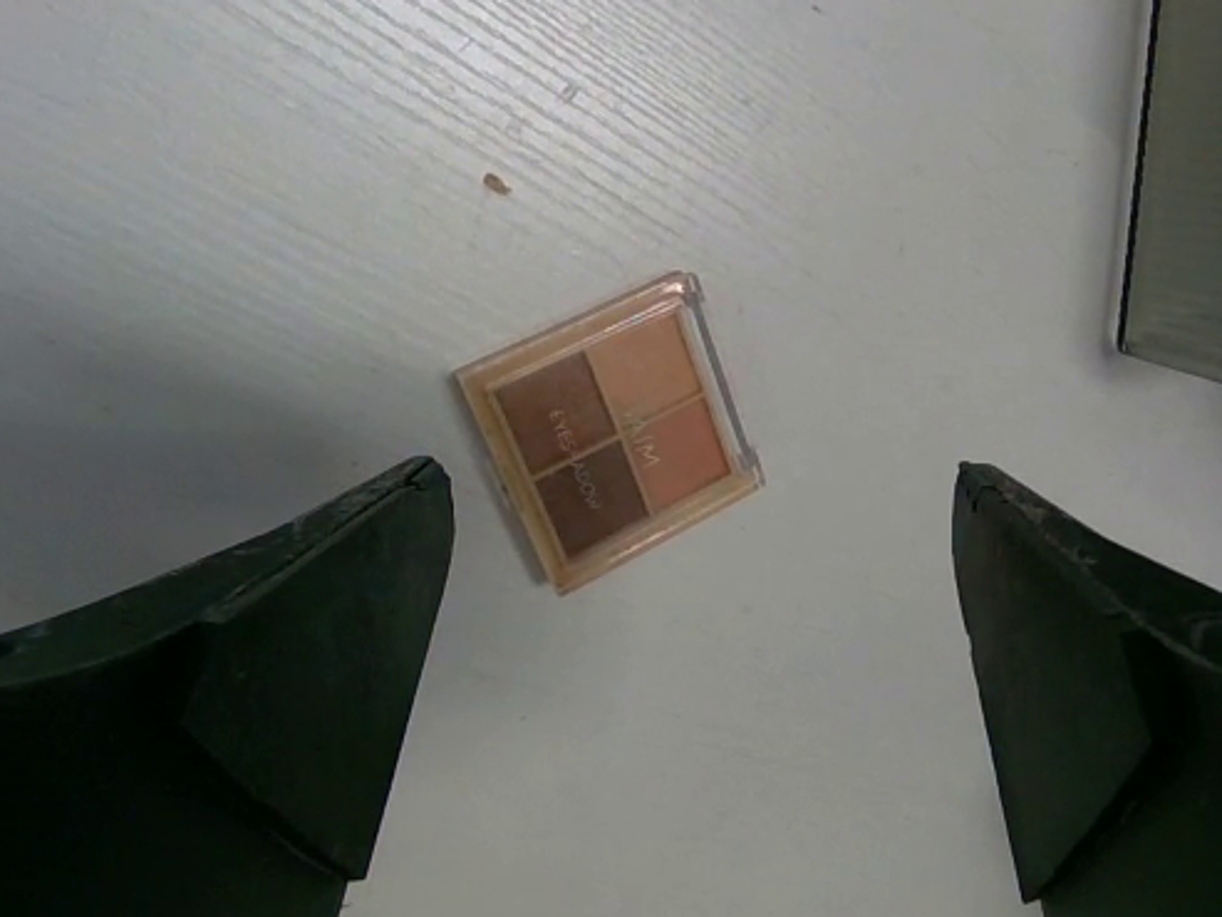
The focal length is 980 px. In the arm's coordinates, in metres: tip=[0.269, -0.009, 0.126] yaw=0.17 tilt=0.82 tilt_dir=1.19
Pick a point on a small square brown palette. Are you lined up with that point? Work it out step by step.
Small square brown palette: at (608, 429)
Going straight down, the gripper lands at: (497, 359)
Offset right in the picture ≈ 0.029 m
Offset up in the picture ≈ -0.021 m
Picture right, in the arm's axes = (cos(yaw), sin(yaw)) = (cos(0.17), sin(0.17)) = (0.986, 0.169)
Picture up, in the arm's axes = (-sin(yaw), cos(yaw)) = (-0.169, 0.986)
Move = offset right * picture right + offset up * picture up = 0.029 * (0.986, 0.169) + (-0.021) * (-0.169, 0.986) = (0.032, -0.016) m
New position = tip + move = (0.269, -0.009) + (0.032, -0.016) = (0.301, -0.025) m
Length of the move = sqrt(0.032^2 + (-0.016)^2) = 0.036 m
Lined up (within 0.02 m)? 0.036 >= 0.02, so no
